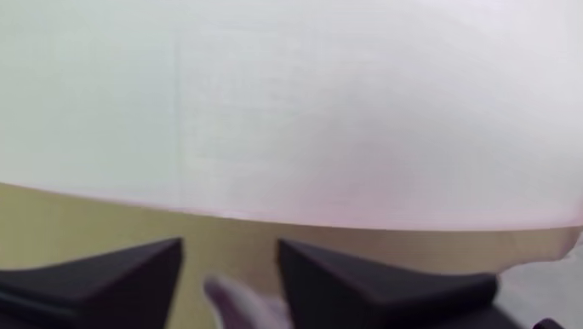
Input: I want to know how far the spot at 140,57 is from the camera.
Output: about 16.0 centimeters
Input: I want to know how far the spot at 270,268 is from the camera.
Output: about 20.7 centimeters
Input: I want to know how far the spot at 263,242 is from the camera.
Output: about 22.3 centimeters
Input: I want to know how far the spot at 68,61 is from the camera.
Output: about 14.9 centimeters
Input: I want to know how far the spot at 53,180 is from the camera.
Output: about 20.6 centimeters
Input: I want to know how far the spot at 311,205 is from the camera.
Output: about 25.6 centimeters
